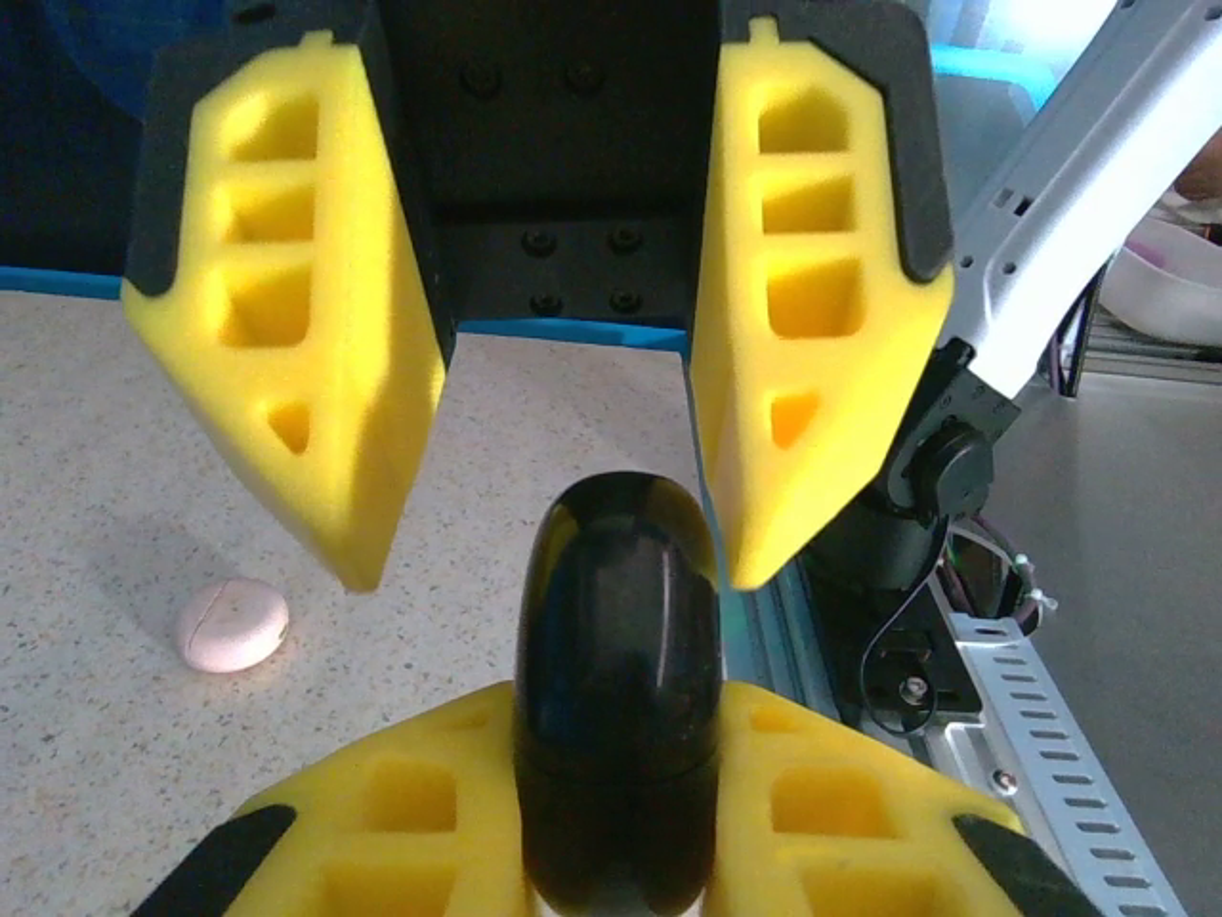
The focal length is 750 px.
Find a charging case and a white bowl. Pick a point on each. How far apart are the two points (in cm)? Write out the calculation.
Charging case: at (621, 688), depth ≈ 6.2 cm
White bowl: at (1177, 287), depth ≈ 64.3 cm
Gap in the image plane ≈ 52.2 cm
Depth gap = 64.3 - 6.2 = 58.1 cm
Straight-line distance = √(gap in the image plane² + depth gap²) = √(52.2² + 58.1²) = 78.1 cm
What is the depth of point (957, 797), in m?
0.063
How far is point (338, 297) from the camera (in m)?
0.080
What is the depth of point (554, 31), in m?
0.106
